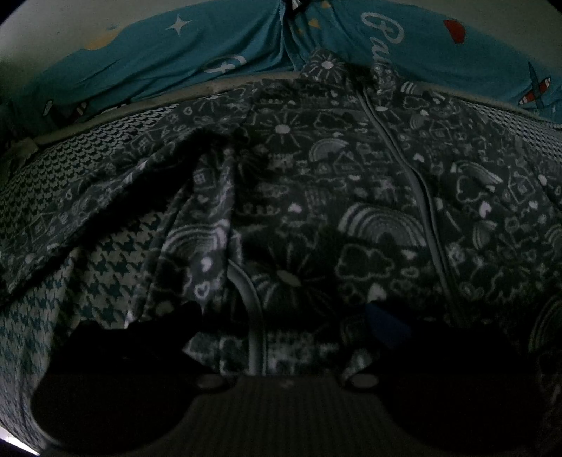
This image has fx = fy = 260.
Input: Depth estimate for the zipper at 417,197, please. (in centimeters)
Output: 19.7
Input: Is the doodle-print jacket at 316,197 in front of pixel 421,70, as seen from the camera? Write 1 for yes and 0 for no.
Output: 1
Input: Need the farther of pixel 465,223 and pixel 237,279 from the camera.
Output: pixel 465,223
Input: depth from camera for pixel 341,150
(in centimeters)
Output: 24.9
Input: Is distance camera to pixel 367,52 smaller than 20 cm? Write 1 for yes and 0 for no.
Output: 0
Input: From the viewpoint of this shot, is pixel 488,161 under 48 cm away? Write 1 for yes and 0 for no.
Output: 1
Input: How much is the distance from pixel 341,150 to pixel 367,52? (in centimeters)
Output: 29.2
